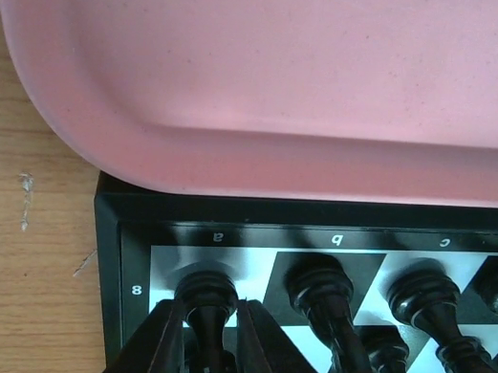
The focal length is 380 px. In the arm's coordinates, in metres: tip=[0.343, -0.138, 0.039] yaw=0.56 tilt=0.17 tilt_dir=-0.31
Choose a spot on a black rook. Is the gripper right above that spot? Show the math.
Black rook: at (209, 291)
Where the gripper would land: (211, 322)
Error right in the picture ≈ 0.001 m
Error up in the picture ≈ 0.004 m
Picture right, in the arm's axes = (cos(yaw), sin(yaw)) = (cos(0.56), sin(0.56)) = (0.847, 0.531)
Picture up, in the arm's axes = (-sin(yaw), cos(yaw)) = (-0.531, 0.847)
Move = error right × picture right + error up × picture up = 0.001 × (0.847, 0.531) + 0.004 × (-0.531, 0.847) = (-0.001, 0.004) m
Target = tip + move = (0.343, -0.138) + (-0.001, 0.004) = (0.342, -0.134) m
Distance to move = √((-0.001)² + 0.004²) = 0.004 m
Lined up (within 0.02 m)? 0.004 < 0.02, so yes
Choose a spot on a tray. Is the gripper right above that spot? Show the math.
Tray: at (194, 157)
Where the gripper would land: (211, 322)
Error right in the picture ≈ -0.002 m
Error up in the picture ≈ 0.039 m
Picture right, in the arm's axes = (cos(yaw), sin(yaw)) = (cos(0.56), sin(0.56)) = (0.847, 0.531)
Picture up, in the arm's axes = (-sin(yaw), cos(yaw)) = (-0.531, 0.847)
Move = error right × picture right + error up × picture up = -0.002 × (0.847, 0.531) + 0.039 × (-0.531, 0.847) = (-0.022, 0.032) m
Target = tip + move = (0.343, -0.138) + (-0.022, 0.032) = (0.321, -0.106) m
Distance to move = √((-0.022)² + 0.032²) = 0.039 m
Lined up (within 0.02 m)? 0.039 ≥ 0.02, so no
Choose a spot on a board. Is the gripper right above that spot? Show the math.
Board: at (112, 273)
Where the gripper would land: (211, 322)
Error right in the picture ≈ -0.024 m
Error up in the picture ≈ 0.009 m
Picture right, in the arm's axes = (cos(yaw), sin(yaw)) = (cos(0.56), sin(0.56)) = (0.847, 0.531)
Picture up, in the arm's axes = (-sin(yaw), cos(yaw)) = (-0.531, 0.847)
Move = error right × picture right + error up × picture up = -0.024 × (0.847, 0.531) + 0.009 × (-0.531, 0.847) = (-0.025, -0.005) m
Target = tip + move = (0.343, -0.138) + (-0.025, -0.005) = (0.318, -0.143) m
Distance to move = √((-0.025)² + (-0.005)²) = 0.025 m
Lined up (within 0.02 m)? 0.025 ≥ 0.02, so no
